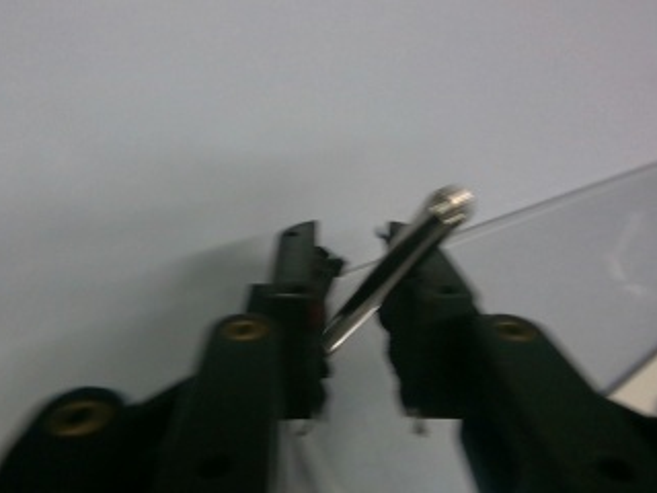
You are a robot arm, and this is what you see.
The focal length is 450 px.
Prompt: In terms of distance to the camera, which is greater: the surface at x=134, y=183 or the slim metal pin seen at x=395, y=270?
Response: The surface at x=134, y=183

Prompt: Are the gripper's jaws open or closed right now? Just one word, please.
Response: Open

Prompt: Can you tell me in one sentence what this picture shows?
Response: A slim, shiny metal rod sits at a slant between the two dark fingers of a gripper, with a plain pale surface and a clear, glassy-looking sheet behind it.

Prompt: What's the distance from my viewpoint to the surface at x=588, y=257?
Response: 16.5cm

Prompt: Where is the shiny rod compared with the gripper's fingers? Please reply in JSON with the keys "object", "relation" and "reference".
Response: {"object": "shiny rod", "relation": "between", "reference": "gripper fingers"}

